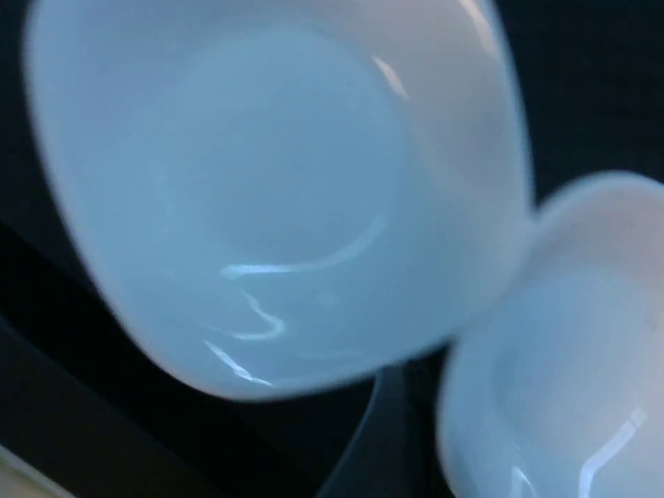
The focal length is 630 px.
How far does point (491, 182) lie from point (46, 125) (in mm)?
116

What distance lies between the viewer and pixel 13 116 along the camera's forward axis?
0.175 meters

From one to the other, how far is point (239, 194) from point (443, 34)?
0.238ft

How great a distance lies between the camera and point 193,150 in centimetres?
18.0

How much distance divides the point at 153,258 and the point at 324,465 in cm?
9.3

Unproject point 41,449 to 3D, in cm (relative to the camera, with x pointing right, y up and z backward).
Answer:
(-7.8, -5.4, -17.5)

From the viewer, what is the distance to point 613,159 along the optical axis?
22.5 cm

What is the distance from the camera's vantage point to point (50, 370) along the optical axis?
0.166 m

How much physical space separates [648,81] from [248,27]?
14.5 cm

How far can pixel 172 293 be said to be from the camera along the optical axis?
0.175m

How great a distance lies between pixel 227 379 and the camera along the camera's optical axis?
0.579 ft

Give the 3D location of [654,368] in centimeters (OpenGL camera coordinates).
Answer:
(11.8, -4.4, -22.7)

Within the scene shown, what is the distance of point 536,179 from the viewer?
219 mm

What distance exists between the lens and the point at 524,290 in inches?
8.14

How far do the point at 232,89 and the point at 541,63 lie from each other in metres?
0.106

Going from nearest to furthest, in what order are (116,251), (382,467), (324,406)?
(382,467), (116,251), (324,406)

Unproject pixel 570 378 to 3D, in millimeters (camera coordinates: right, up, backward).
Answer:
(84, -46, -221)

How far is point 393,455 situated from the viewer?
0.086 m

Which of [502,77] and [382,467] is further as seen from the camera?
[502,77]

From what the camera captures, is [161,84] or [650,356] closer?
[161,84]

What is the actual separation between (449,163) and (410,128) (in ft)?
0.052

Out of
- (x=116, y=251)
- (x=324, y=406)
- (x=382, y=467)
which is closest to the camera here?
(x=382, y=467)

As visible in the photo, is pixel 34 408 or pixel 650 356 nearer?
pixel 34 408
